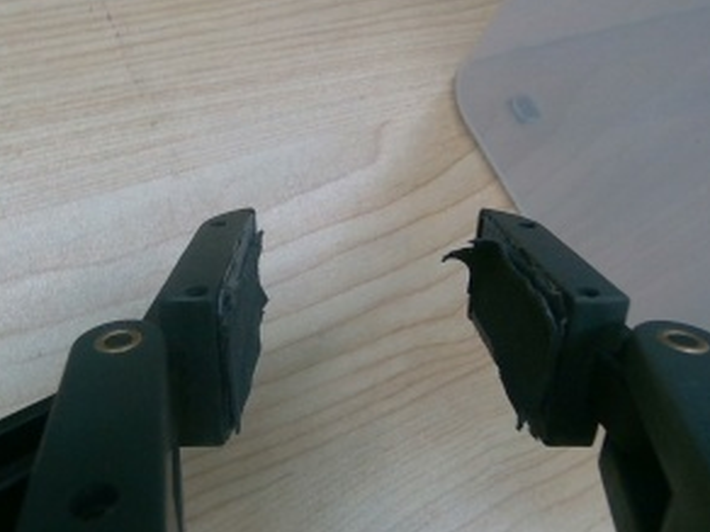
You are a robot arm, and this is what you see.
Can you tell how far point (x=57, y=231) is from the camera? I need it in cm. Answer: 13.1
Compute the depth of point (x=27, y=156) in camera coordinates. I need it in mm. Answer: 136
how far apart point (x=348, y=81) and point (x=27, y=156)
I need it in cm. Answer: 10.1
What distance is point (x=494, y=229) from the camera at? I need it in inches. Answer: 4.2
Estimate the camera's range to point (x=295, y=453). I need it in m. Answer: 0.130
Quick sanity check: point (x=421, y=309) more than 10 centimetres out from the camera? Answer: Yes
